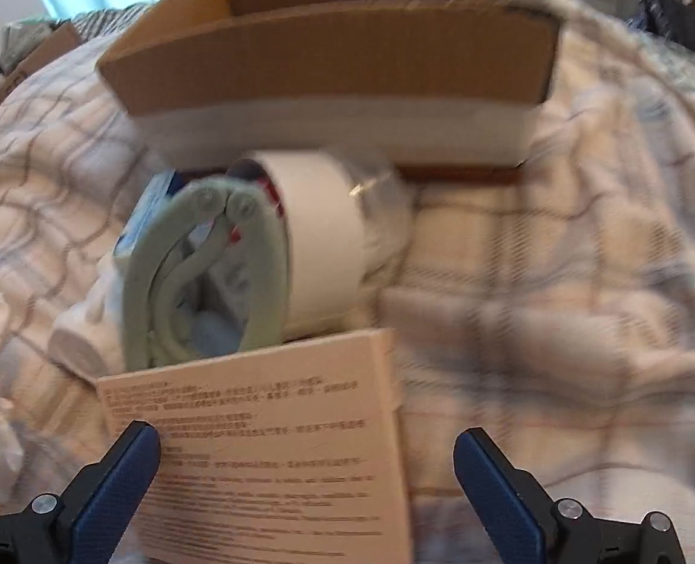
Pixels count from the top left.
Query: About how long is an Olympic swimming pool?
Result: 50 metres
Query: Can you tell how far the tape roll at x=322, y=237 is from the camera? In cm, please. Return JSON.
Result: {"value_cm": 12.6}
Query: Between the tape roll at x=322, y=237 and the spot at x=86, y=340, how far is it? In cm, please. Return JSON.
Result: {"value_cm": 11.3}
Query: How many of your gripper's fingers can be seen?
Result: Two of my gripper's fingers can be seen.
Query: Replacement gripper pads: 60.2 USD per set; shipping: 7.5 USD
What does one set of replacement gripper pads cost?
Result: One set of replacement gripper pads costs 60.2 USD.
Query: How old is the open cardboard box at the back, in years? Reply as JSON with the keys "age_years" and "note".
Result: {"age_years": null, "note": "The photo can't show how old the box is."}
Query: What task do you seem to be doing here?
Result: Reaching for items on a plaid cloth, perhaps to pick one up
